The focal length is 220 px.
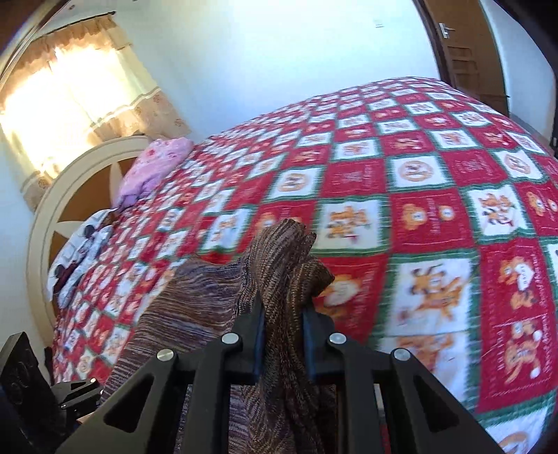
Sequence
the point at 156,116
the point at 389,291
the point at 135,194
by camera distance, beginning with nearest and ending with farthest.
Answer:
the point at 389,291 < the point at 135,194 < the point at 156,116

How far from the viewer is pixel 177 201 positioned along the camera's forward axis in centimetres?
58.6

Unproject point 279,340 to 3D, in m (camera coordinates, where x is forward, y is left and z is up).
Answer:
(0.092, 0.001, -0.046)

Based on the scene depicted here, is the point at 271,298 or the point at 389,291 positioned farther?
the point at 389,291

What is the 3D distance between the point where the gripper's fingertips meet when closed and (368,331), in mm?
81

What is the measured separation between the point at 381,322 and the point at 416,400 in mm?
120

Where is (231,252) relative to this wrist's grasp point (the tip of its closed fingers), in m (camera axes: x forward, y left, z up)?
(0.162, 0.071, 0.019)

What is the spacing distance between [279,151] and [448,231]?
0.42 meters

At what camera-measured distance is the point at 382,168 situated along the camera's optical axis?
0.28 metres

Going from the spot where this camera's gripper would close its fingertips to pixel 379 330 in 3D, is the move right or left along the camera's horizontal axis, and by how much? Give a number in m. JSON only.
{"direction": "right", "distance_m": 0.077}

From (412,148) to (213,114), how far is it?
7.834 ft

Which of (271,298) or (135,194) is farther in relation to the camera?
(135,194)

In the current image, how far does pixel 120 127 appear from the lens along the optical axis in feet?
3.84

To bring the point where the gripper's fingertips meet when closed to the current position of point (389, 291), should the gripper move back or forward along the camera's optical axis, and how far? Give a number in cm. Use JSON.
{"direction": "forward", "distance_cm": 3.6}

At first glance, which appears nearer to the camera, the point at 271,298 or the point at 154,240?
the point at 271,298

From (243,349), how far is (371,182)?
268 mm

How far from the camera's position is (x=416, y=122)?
33.6 centimetres

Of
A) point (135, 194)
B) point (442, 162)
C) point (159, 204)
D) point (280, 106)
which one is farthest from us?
point (280, 106)

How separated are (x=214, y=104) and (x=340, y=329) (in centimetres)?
251.5

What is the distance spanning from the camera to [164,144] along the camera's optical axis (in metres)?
1.22

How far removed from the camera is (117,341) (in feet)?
0.92

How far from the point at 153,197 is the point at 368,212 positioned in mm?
939

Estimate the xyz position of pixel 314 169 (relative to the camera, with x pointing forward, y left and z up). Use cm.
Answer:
(34.7, -5.6, 11.9)

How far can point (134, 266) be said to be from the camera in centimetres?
44.2

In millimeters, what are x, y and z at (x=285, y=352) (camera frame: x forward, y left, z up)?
(90, -2, -52)

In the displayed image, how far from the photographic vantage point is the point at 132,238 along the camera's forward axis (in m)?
0.60

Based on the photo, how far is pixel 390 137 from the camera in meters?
0.33
